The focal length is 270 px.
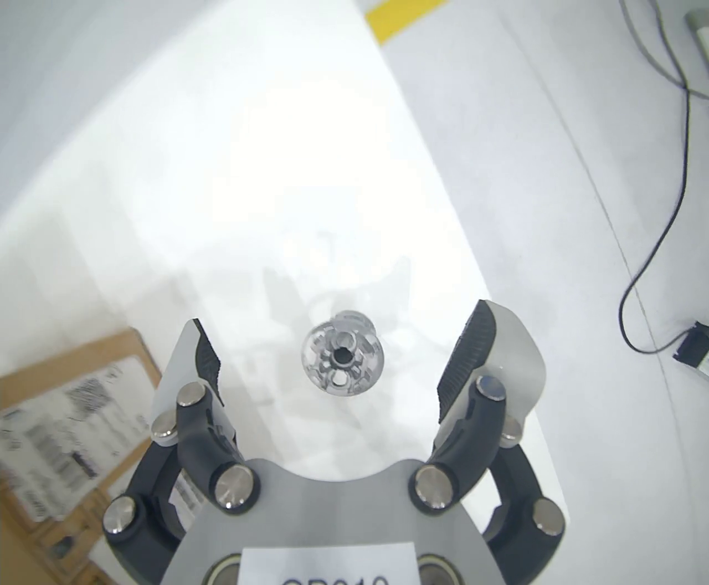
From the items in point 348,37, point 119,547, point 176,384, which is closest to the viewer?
point 119,547

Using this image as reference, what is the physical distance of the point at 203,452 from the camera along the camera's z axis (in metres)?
0.065

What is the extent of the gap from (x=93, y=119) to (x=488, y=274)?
2.715ft

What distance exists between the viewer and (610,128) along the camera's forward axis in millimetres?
633

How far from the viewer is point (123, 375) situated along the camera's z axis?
23.1 cm

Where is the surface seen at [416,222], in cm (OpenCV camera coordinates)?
(5.8, -5.2, 21.0)

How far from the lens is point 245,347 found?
25.2cm

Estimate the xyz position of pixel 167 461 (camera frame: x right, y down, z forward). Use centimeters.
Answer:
(-4.9, 4.9, 7.4)

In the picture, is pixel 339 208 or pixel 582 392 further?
pixel 582 392

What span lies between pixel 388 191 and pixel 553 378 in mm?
871

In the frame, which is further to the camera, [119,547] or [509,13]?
[509,13]

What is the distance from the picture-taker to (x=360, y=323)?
185mm

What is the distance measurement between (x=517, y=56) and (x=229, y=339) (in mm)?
961

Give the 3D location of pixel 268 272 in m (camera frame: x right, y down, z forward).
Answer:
(-0.065, -0.013, 0.234)

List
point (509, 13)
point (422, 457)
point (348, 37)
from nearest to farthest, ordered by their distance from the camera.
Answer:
1. point (348, 37)
2. point (422, 457)
3. point (509, 13)

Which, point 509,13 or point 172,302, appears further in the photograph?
point 509,13

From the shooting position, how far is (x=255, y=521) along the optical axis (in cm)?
5.2

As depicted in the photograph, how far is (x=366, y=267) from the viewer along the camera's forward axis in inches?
8.76

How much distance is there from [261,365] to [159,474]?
0.188 metres

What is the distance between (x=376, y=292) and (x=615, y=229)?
85.4 cm

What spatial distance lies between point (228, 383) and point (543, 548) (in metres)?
0.264

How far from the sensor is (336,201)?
0.214 m

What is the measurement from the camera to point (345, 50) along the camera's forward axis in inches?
7.49
